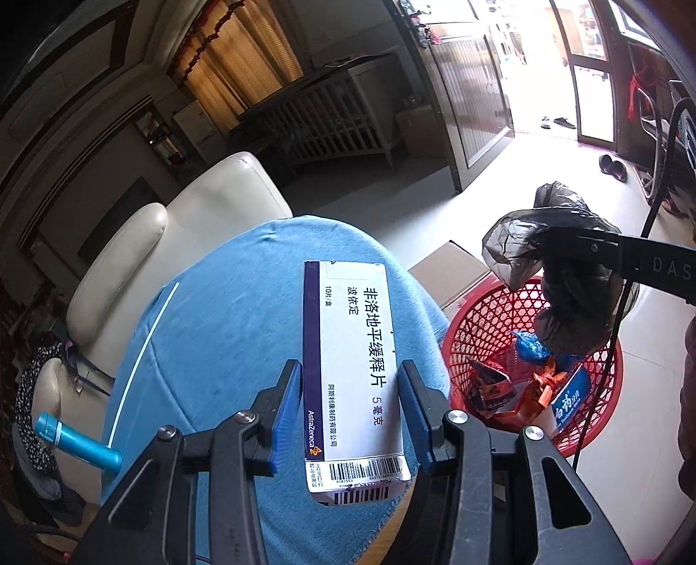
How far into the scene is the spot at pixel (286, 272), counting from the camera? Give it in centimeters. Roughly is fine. About 45 cm
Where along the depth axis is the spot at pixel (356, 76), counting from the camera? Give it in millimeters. About 1251 mm
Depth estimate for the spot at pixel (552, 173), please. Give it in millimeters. About 1115 mm
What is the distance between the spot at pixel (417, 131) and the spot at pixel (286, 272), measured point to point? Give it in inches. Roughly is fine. About 66 in
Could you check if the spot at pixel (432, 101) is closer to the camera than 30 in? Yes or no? No
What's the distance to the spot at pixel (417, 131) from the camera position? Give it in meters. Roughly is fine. About 1.56 m
